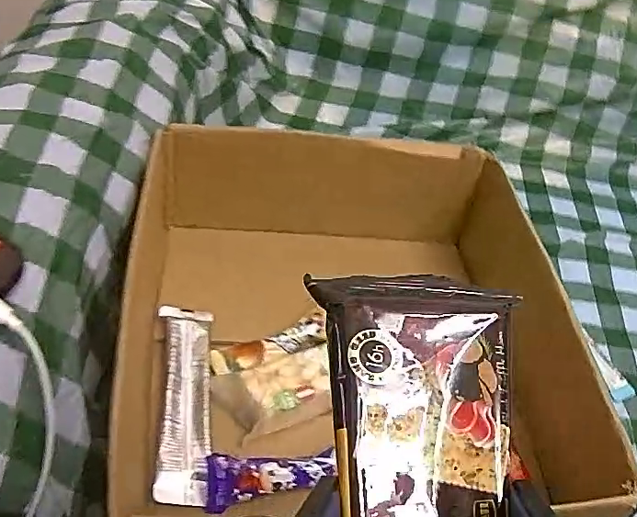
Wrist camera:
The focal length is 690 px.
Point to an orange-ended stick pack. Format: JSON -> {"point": null}
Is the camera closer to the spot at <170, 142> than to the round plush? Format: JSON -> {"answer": null}
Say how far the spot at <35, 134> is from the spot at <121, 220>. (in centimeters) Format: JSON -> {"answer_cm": 9.0}
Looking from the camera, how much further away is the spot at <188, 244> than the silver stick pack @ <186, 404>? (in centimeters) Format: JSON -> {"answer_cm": 13.9}
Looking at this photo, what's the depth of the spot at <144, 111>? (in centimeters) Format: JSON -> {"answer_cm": 54.7}
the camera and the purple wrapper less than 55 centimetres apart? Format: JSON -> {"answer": true}
